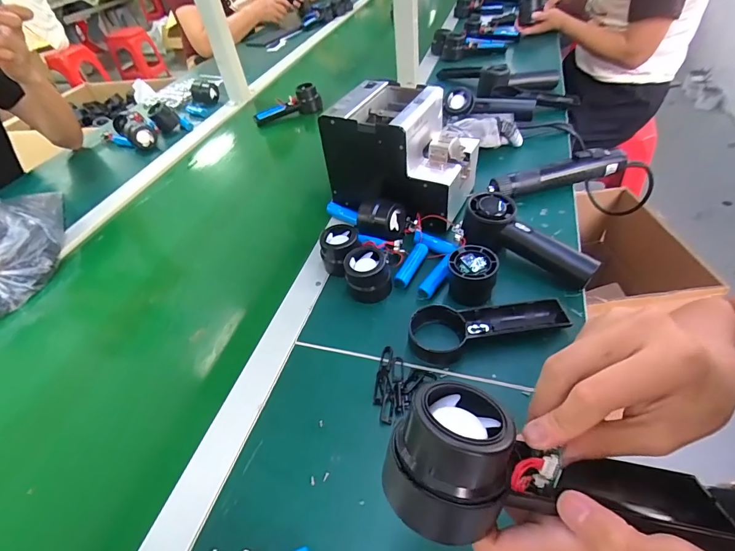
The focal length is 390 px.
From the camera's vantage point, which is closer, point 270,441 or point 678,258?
point 270,441

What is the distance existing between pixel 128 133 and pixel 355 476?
2.752 ft

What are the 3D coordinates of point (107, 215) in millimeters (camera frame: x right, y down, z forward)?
(-464, -107, 691)

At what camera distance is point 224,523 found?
1.015ft

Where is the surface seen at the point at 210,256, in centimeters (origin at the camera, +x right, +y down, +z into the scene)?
(-43.2, -5.2, 106.2)

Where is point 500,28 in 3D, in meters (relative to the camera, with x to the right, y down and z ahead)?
(0.379, -0.704, 1.102)

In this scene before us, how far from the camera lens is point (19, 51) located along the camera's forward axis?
57.7 cm

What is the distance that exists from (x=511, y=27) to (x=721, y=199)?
45.55 inches

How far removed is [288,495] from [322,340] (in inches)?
6.11

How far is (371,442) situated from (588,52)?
1228 mm

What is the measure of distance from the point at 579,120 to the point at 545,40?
251mm

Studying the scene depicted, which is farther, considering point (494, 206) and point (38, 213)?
point (38, 213)

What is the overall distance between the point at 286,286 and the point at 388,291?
0.846 metres

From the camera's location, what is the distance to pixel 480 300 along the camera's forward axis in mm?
442

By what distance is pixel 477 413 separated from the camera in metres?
0.199

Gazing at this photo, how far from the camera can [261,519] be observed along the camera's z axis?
309 millimetres

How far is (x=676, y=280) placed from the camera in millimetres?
1047

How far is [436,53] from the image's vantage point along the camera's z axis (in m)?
0.995

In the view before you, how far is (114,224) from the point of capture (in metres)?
0.887

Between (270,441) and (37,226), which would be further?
(37,226)

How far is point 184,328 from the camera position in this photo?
1109mm

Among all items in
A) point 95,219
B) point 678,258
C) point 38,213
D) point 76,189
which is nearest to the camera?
point 38,213

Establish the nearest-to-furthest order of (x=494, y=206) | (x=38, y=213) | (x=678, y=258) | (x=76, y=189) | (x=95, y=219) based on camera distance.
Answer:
(x=494, y=206)
(x=38, y=213)
(x=95, y=219)
(x=76, y=189)
(x=678, y=258)
